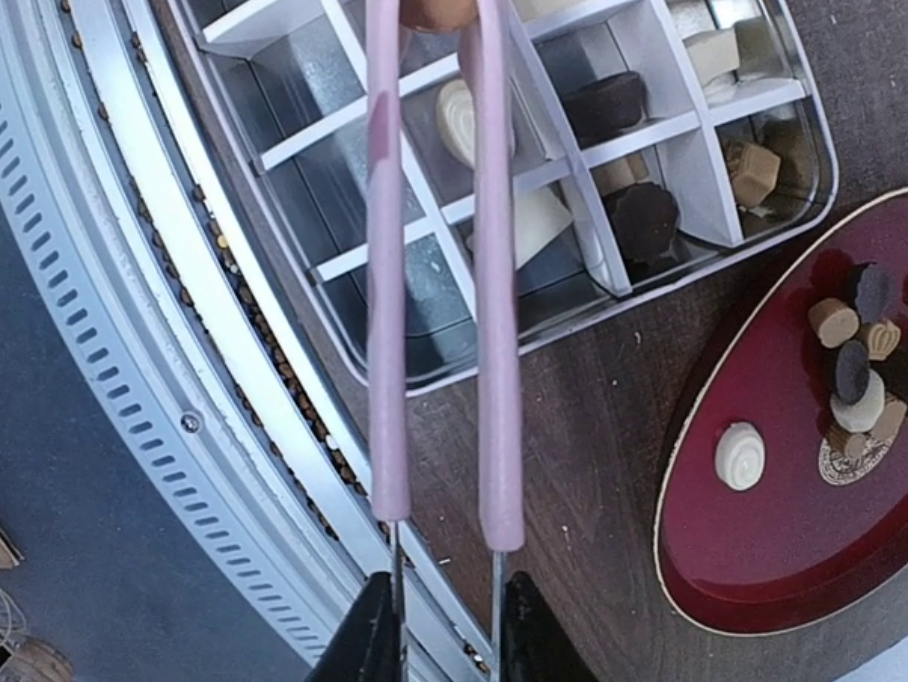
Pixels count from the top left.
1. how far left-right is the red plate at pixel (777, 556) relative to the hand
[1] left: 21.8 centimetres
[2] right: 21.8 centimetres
[2]
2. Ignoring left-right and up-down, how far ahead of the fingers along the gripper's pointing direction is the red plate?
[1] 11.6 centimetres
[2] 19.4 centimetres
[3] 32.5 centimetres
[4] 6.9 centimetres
[1]
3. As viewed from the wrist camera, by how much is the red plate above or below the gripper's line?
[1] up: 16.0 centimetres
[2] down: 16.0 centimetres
[2]
